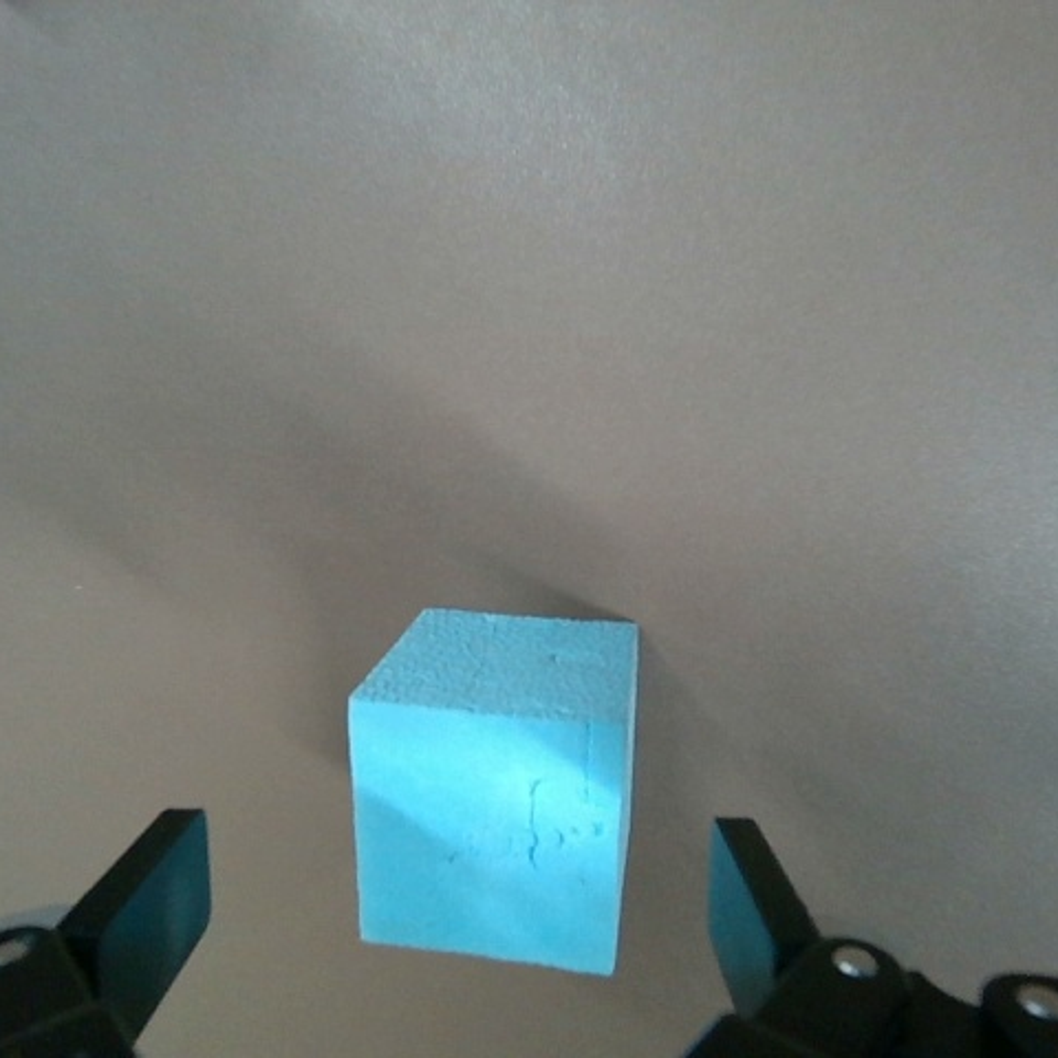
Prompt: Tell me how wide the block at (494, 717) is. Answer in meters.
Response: 0.059 meters

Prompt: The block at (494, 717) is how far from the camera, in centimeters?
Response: 17.6 centimeters

